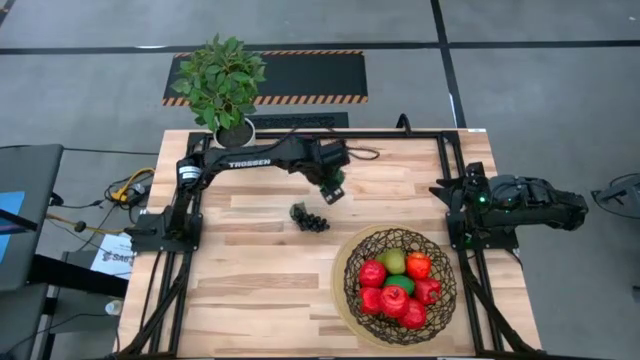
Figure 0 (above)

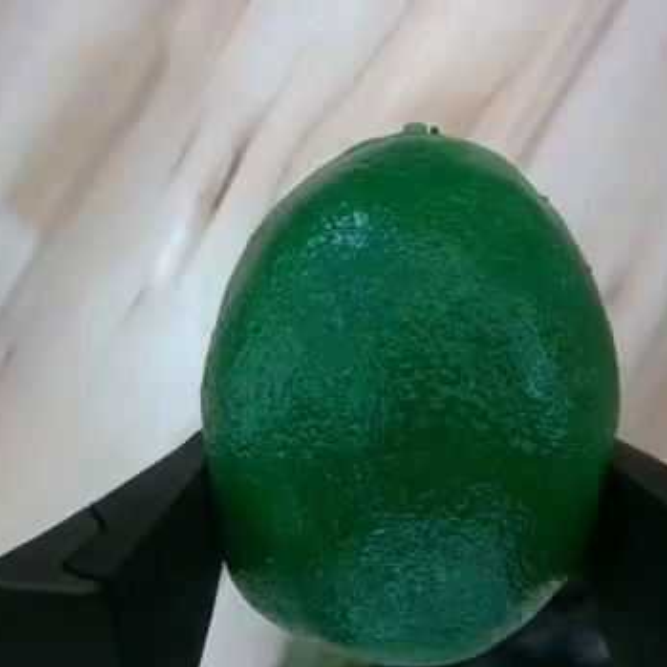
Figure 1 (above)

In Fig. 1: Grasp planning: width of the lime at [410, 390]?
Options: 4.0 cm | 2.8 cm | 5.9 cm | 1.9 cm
5.9 cm
